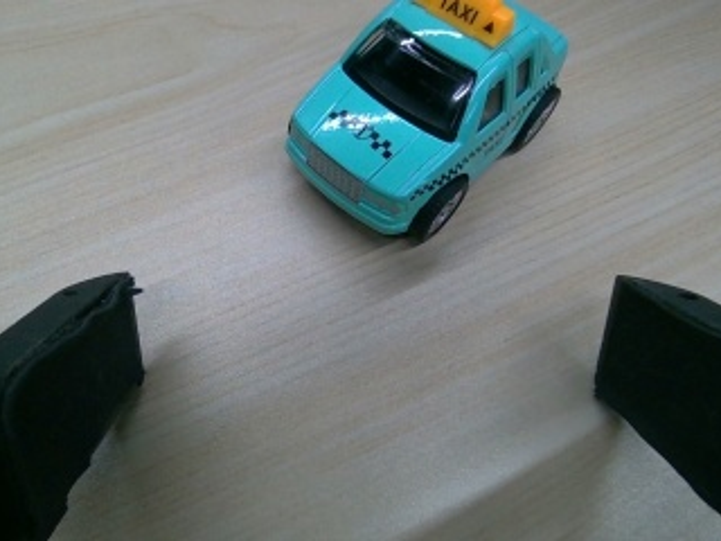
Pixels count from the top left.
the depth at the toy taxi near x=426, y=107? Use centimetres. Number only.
10.3

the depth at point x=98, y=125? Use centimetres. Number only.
12.6

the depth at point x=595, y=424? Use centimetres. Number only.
10.4

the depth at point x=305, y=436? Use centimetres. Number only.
9.8

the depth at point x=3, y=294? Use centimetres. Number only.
10.4

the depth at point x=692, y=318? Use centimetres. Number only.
7.4

